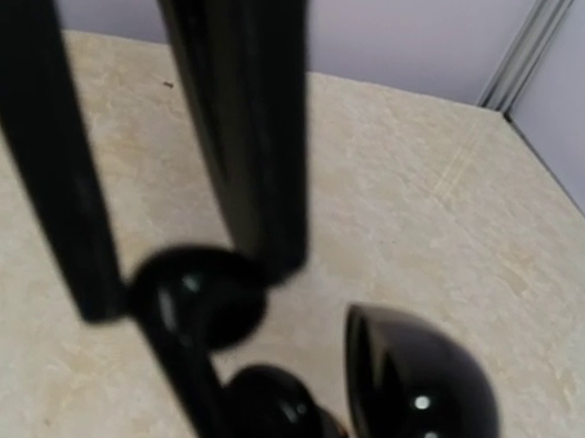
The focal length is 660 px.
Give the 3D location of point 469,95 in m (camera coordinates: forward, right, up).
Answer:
(0.939, 0.259, 0.180)

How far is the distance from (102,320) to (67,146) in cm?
2.1

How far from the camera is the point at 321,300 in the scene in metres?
0.472

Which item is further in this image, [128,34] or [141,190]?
[128,34]

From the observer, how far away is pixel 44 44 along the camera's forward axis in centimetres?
6.4

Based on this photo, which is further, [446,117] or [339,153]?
[446,117]

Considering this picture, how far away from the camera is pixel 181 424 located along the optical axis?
35.2 cm

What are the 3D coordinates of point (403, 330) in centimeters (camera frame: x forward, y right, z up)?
(9.5, 1.6, -1.6)

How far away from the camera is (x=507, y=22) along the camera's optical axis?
86.7 centimetres

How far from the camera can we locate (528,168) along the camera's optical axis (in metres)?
0.790

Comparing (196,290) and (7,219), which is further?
(7,219)

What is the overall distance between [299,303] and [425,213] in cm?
20.7

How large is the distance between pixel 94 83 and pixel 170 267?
1.817ft

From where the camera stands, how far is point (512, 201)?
0.700 metres

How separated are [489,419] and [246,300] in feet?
0.112

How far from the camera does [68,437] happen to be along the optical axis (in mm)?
321

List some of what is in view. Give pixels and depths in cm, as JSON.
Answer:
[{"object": "black earbud", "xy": [187, 317], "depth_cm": 7.7}, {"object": "open lid", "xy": [419, 414], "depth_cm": 8.0}]

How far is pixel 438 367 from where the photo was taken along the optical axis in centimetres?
8.4
